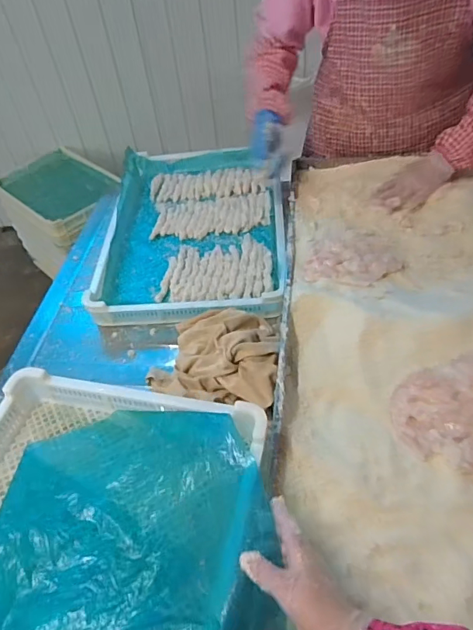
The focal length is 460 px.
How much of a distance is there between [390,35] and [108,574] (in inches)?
41.53

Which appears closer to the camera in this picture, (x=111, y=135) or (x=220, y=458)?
(x=220, y=458)

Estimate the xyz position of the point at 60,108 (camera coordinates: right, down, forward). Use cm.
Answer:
(-86.4, -99.5, 232.4)

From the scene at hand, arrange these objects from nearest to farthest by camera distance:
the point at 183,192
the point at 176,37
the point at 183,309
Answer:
the point at 183,309, the point at 183,192, the point at 176,37

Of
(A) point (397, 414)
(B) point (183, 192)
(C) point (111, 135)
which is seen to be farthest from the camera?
(C) point (111, 135)

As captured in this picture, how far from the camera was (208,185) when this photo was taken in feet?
4.034

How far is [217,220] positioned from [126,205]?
0.796ft

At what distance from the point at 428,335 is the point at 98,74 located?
2.089 m

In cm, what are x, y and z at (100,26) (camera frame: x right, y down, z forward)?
(-58.3, -121.6, 206.5)

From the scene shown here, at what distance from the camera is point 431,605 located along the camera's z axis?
0.486m

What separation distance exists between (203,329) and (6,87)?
211.3 centimetres

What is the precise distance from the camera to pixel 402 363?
69.6 centimetres

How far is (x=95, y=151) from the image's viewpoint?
2.445 meters

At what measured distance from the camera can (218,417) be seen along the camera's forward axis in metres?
0.601

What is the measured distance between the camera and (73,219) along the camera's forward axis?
1879 millimetres

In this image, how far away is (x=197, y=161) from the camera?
133.0 cm

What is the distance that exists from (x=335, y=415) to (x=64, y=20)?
2155 mm

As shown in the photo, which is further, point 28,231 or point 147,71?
point 28,231

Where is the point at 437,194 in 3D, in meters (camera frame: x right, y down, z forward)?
(0.416, -0.245, 1.003)

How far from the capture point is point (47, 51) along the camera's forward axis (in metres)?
2.159

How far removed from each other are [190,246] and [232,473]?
24.41 inches

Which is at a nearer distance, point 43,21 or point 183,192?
point 183,192

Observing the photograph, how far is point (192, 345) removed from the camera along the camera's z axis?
810 mm
